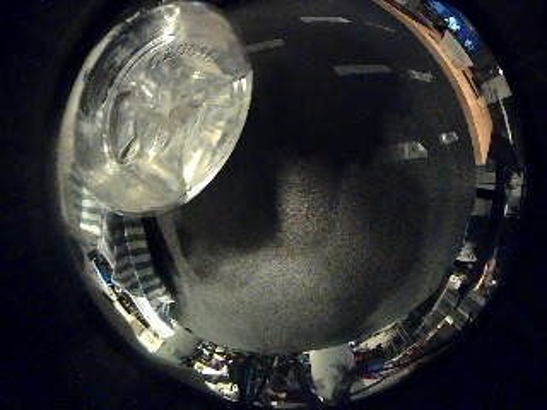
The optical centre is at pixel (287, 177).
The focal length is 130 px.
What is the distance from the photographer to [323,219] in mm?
65

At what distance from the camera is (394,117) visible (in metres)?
0.07

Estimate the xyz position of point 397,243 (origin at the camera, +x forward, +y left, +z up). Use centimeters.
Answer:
(6.3, -7.3, -4.8)

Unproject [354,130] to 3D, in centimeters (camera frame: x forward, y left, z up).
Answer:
(6.6, -3.6, 2.4)

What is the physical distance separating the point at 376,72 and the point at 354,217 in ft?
0.34

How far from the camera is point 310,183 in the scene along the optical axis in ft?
0.22

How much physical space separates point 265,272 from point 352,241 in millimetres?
55

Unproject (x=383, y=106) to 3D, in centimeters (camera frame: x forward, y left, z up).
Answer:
(6.6, -6.1, 4.4)

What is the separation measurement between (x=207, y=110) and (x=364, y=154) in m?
0.08

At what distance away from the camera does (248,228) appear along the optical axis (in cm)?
6.6

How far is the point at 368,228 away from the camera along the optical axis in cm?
6.4

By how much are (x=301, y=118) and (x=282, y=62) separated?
1.80 inches

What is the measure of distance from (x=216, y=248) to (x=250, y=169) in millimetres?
55

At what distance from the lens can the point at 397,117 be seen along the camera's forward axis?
6.6 centimetres

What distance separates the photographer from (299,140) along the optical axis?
0.07m

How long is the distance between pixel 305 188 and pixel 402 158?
0.07 metres

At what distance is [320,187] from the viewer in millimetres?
66

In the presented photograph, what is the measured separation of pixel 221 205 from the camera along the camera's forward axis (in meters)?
0.07
